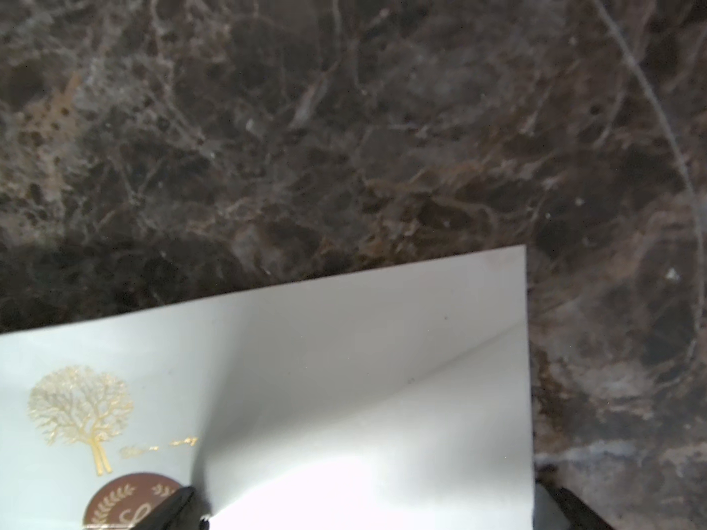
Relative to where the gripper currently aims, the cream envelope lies 0.4 inches left and 0.9 inches up.
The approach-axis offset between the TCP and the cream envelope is 0.5 inches.
